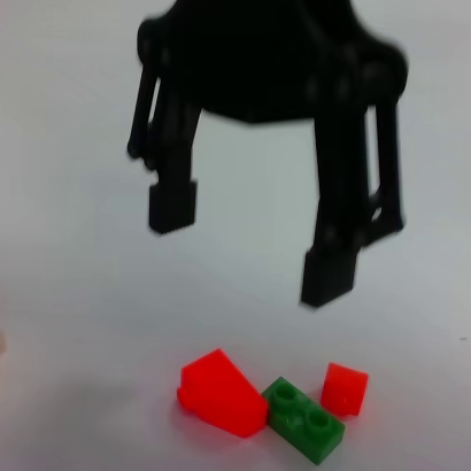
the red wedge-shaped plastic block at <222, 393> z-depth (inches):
10.5
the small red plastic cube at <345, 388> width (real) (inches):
0.6
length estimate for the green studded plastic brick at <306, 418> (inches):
1.3
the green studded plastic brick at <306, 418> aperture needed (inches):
0.7
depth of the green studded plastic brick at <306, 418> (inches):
10.3
